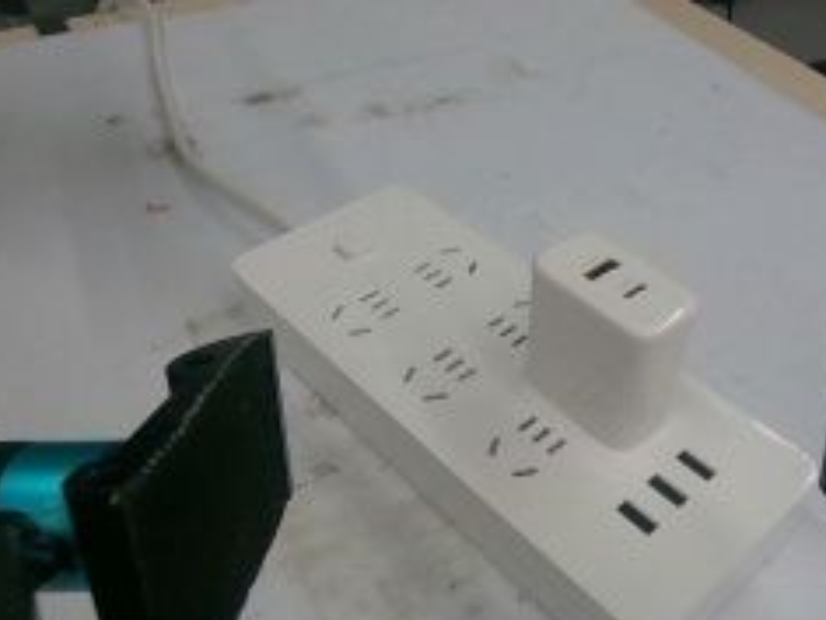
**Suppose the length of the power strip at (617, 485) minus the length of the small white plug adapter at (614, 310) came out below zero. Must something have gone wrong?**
yes

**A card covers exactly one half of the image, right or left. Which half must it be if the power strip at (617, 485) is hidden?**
right

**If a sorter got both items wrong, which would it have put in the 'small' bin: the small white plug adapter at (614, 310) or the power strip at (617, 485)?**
the power strip

